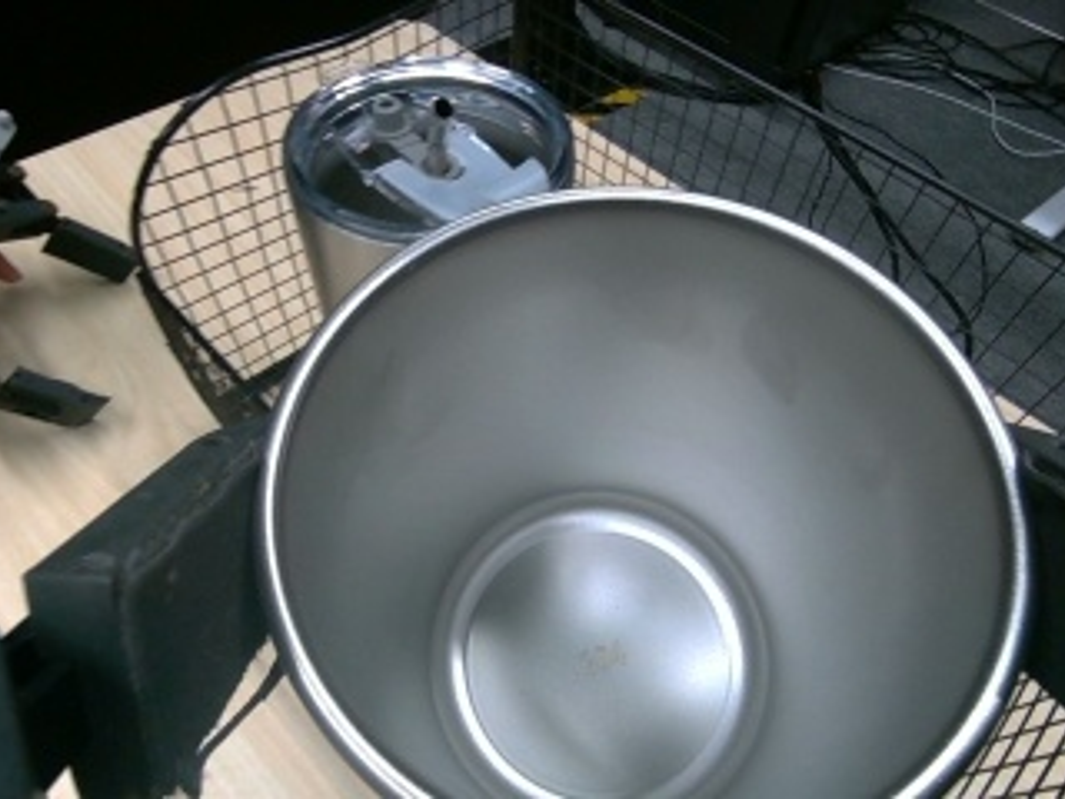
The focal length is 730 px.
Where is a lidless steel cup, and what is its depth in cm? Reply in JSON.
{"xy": [637, 550], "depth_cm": 12.4}
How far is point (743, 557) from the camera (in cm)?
11.7
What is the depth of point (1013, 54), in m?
1.918
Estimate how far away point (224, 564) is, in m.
0.072
